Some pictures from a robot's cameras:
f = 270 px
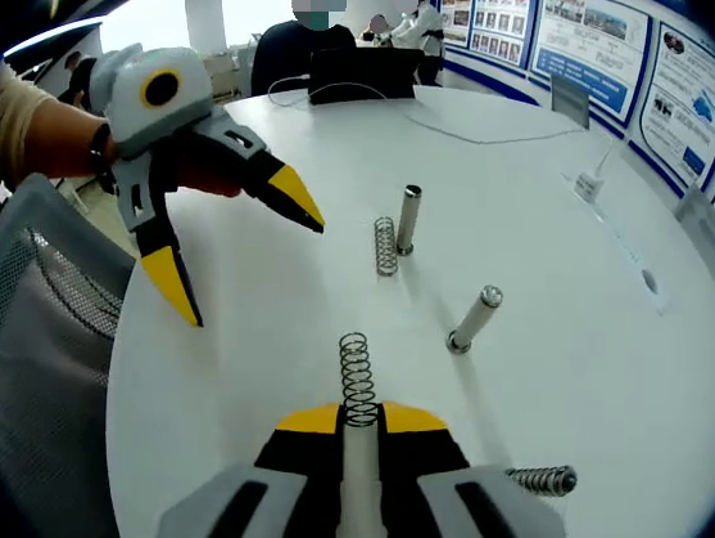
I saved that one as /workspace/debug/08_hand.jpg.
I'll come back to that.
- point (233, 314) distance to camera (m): 0.17
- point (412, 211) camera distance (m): 0.18
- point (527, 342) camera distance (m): 0.16
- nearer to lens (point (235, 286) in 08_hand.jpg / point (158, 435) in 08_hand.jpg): point (158, 435) in 08_hand.jpg
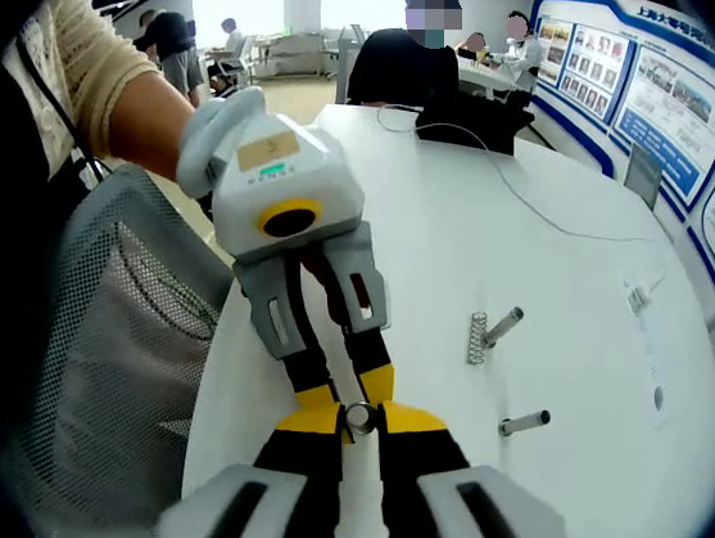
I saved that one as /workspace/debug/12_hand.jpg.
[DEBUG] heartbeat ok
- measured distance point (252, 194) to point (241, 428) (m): 0.18
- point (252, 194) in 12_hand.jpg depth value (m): 0.09
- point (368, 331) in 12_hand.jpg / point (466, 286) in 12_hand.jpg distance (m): 0.17
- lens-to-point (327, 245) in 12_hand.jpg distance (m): 0.15
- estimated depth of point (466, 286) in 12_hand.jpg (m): 0.27
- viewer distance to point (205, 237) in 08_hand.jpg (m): 0.22
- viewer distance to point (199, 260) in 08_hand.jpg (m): 0.21
